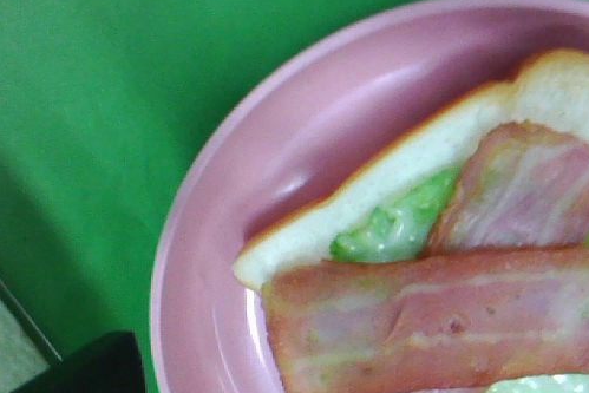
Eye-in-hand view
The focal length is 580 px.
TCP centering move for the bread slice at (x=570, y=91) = Right: 2.3 inches, then up: 1.8 inches.
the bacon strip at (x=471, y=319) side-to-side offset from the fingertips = Right: 1.2 inches.
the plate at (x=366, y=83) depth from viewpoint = 7.0 inches.
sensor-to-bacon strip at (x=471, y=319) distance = 7.1 inches.
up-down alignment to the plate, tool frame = Up: 1.9 inches.
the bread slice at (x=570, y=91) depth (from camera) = 6.6 inches.
